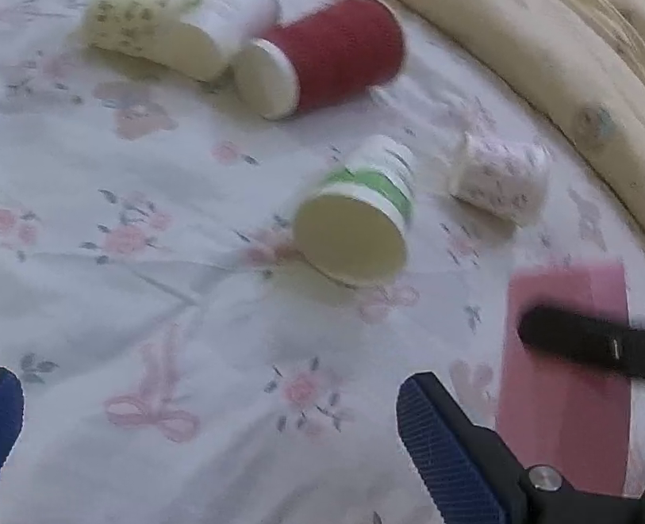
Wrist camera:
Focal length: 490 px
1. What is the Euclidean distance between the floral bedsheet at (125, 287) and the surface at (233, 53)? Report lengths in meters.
0.188 m
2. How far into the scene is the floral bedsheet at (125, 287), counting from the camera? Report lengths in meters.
0.251 m or so.
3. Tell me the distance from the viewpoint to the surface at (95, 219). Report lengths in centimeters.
The camera is 26.2 cm from the surface at (95, 219).
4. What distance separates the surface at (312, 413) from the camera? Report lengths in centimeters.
26.6 cm, roughly.
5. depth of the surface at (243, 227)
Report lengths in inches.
Estimated at 11.8 in.
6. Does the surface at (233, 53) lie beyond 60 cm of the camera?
No.
